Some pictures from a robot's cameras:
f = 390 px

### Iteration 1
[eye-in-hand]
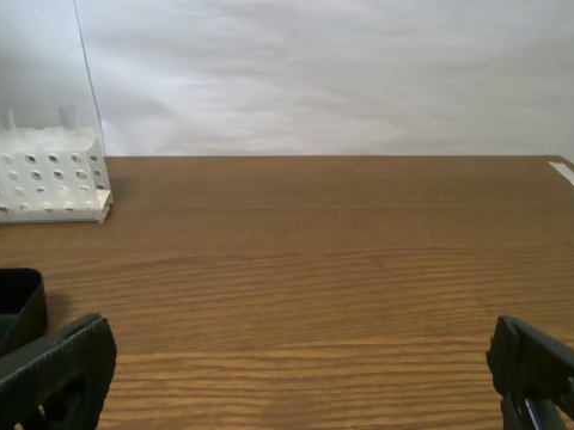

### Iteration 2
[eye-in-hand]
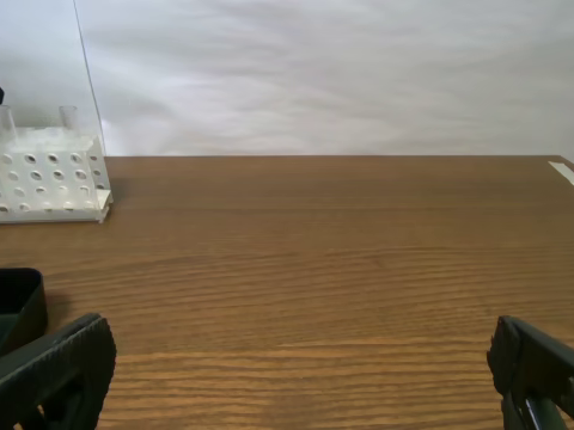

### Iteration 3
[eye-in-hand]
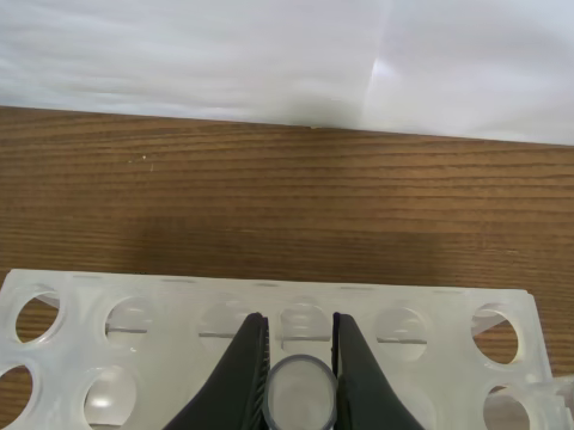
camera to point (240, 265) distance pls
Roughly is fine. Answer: 234 mm
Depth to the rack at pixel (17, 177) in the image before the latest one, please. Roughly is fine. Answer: 414 mm
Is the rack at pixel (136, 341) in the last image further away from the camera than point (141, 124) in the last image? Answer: No
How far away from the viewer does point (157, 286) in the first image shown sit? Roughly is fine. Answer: 368 mm
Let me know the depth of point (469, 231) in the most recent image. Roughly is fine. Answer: 243 mm
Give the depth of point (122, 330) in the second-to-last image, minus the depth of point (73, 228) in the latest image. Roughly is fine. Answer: 71 mm
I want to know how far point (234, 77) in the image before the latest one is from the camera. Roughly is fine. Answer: 568 mm
